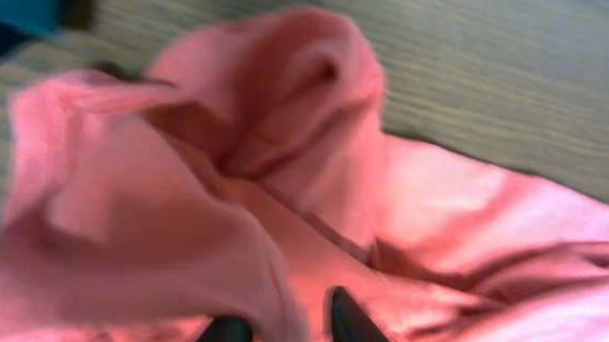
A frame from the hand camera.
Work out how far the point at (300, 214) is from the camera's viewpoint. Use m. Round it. About 0.15 m from the camera.
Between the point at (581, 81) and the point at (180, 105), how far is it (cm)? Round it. About 29 cm, straight-line.
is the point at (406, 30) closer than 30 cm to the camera yep
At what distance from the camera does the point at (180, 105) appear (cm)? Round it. Depth: 15 cm.
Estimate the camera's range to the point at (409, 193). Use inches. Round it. That's 8 in.
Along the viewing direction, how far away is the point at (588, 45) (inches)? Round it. About 11 in.
